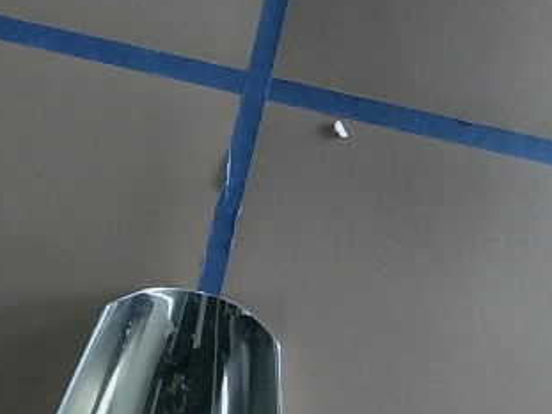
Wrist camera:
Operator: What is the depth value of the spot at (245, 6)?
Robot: Approximately 34.8 cm.
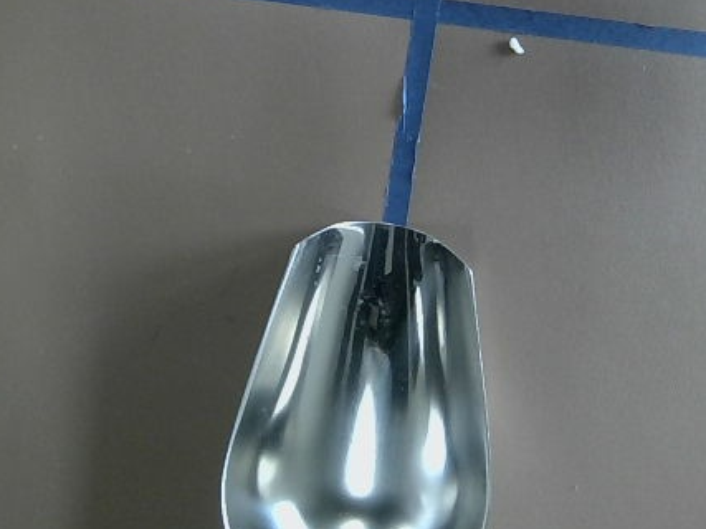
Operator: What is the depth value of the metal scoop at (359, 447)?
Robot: Approximately 29.7 cm.
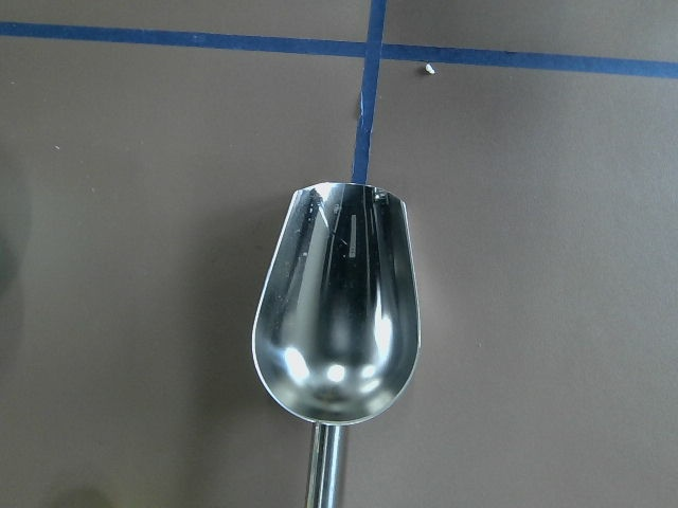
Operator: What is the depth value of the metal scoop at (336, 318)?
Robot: Approximately 29.8 cm.
